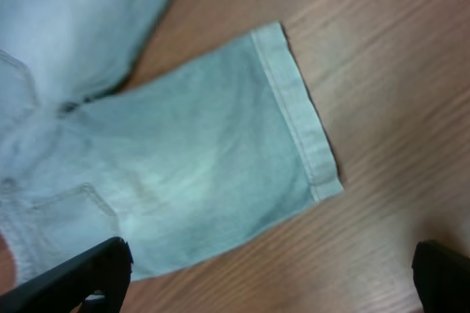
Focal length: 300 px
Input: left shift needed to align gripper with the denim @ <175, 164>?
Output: Yes
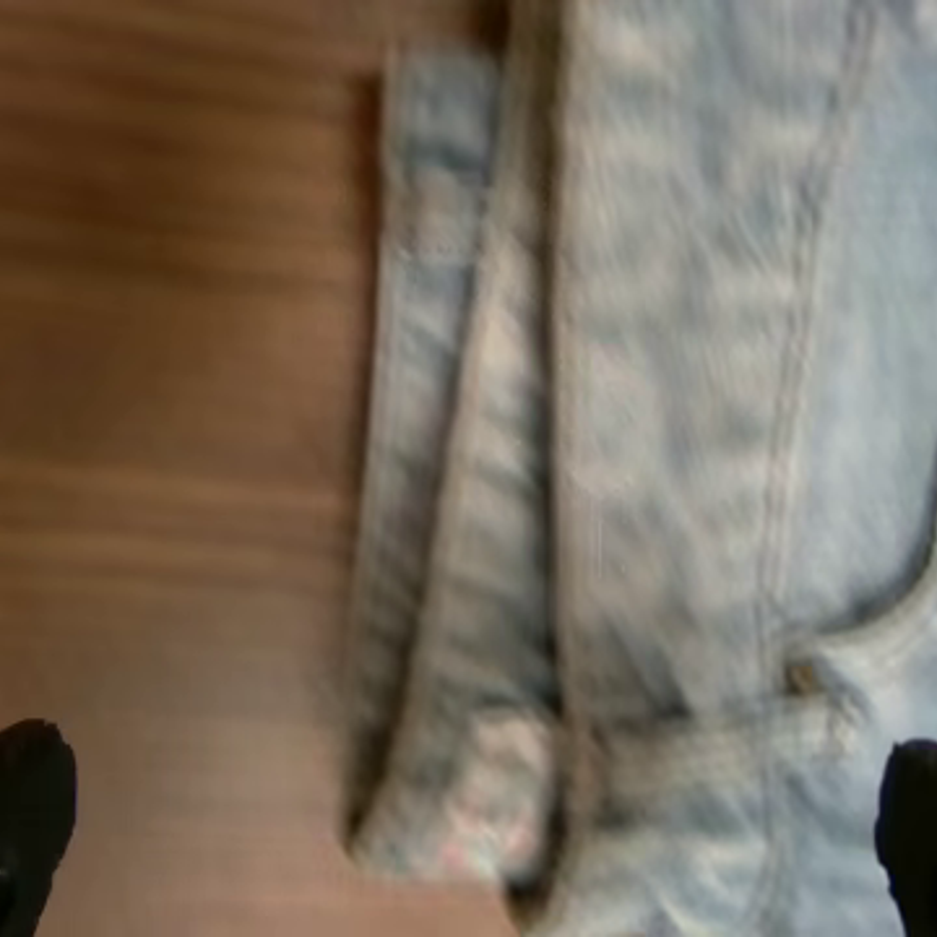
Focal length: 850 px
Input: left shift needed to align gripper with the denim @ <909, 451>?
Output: No
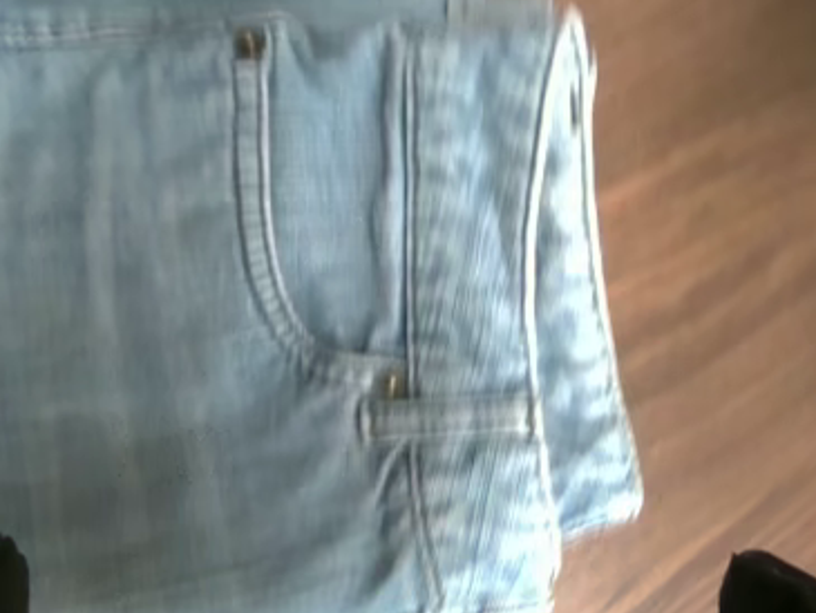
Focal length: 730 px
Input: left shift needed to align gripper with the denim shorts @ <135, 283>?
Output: Yes
